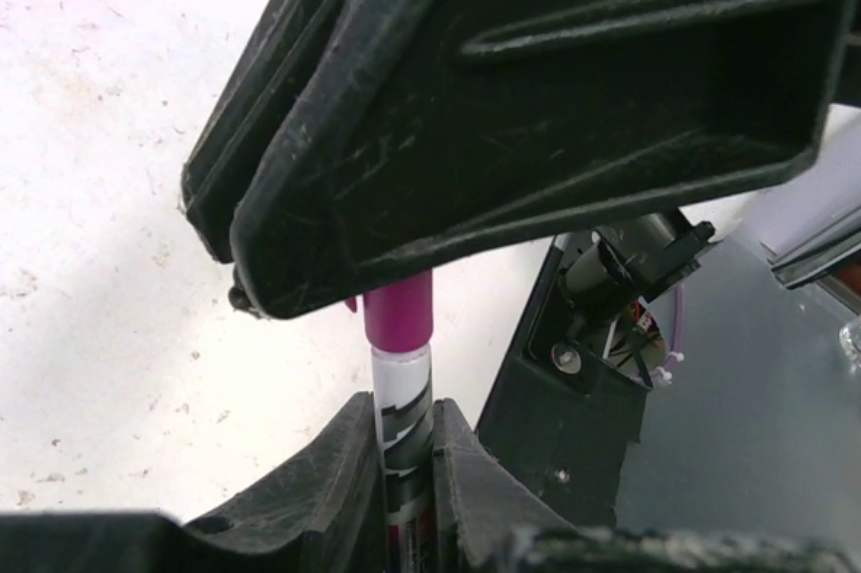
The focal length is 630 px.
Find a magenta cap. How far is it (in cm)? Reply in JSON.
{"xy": [396, 303], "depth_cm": 9.4}
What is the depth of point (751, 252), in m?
0.784
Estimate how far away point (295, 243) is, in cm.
7.1
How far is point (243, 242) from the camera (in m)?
0.070
